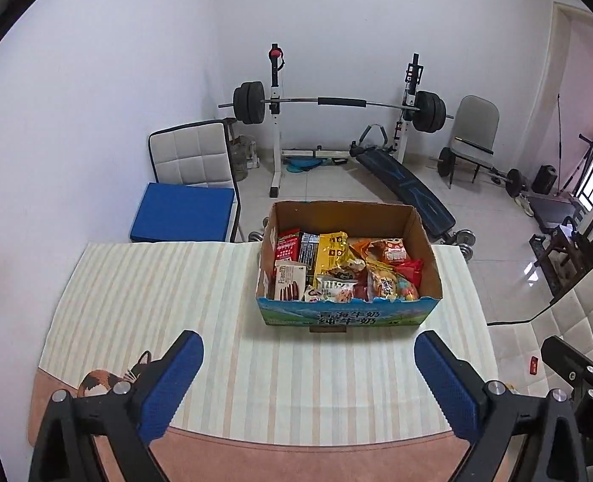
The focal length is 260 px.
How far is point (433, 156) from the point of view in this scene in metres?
2.123

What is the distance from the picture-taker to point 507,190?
6.450 ft

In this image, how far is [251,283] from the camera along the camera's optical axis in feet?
1.871

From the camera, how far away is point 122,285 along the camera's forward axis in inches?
22.33

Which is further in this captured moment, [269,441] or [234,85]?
[234,85]

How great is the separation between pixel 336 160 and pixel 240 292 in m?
1.880

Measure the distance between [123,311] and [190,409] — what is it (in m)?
0.298

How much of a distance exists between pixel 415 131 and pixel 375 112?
0.441m

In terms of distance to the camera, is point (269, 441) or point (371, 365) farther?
point (371, 365)

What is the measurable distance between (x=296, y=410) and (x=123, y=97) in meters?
1.174

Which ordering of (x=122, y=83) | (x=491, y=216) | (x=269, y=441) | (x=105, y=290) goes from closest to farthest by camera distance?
(x=269, y=441)
(x=105, y=290)
(x=122, y=83)
(x=491, y=216)

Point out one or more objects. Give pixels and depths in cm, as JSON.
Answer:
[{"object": "open cardboard box", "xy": [426, 247], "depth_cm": 47.2}, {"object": "striped tablecloth", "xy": [144, 299], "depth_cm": 54.1}, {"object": "blue cushion", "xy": [182, 214], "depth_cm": 101.5}, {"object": "yellow bag", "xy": [333, 249], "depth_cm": 55.3}, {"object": "barbell rack", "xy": [340, 102], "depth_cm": 156.5}, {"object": "biscuit box", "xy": [289, 281], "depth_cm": 49.6}]

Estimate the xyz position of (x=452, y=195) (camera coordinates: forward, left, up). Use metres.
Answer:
(1.892, -1.296, 0.398)

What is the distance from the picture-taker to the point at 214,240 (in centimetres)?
97.2

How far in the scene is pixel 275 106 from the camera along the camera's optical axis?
65.53 inches

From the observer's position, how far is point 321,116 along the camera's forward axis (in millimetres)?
1934

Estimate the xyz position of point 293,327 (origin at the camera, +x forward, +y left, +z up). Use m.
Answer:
(0.495, 0.006, -0.170)

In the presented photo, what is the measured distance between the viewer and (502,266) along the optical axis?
1389 millimetres
